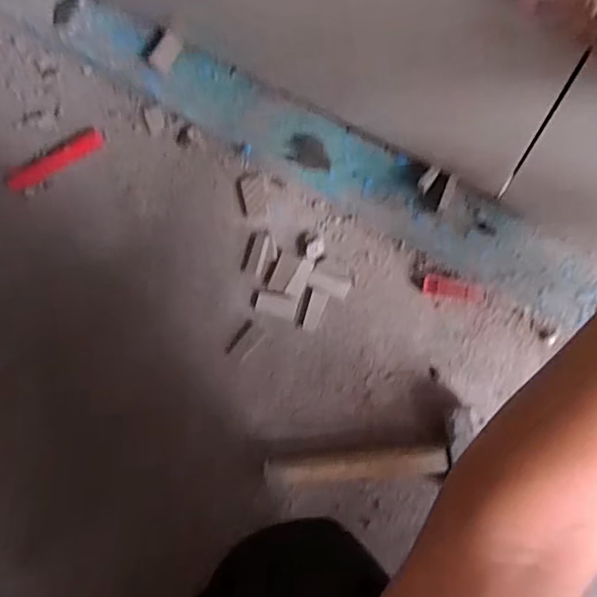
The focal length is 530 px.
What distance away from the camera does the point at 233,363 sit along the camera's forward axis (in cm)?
64.9

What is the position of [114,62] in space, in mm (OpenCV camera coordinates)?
(-235, -302, 707)

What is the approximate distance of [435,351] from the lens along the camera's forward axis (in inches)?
24.41

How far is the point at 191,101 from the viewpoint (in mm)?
683

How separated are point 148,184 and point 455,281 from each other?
41.4cm

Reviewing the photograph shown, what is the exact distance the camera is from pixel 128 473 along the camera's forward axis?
2.350ft

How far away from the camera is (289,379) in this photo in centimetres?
64.0

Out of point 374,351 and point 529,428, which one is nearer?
point 529,428

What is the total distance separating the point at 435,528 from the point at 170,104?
0.612 m

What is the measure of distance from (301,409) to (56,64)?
1.867 feet

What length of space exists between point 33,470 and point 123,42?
55.5 cm

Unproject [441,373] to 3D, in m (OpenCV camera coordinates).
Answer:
(0.169, 0.089, 0.616)

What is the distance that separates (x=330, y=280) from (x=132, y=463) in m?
0.368

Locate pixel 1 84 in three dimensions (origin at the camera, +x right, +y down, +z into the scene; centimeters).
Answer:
(-41.0, -29.5, 77.1)

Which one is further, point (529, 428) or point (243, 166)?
point (243, 166)

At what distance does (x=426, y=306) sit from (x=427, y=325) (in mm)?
23

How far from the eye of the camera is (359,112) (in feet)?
2.077

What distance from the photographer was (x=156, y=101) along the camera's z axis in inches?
27.50

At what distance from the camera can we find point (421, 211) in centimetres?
61.1

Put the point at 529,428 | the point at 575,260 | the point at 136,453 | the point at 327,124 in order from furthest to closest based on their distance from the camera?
the point at 136,453 > the point at 327,124 > the point at 575,260 > the point at 529,428

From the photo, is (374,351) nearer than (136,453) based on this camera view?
Yes

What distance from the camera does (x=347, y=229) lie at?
2.158ft

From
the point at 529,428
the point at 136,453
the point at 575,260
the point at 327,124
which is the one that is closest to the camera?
the point at 529,428
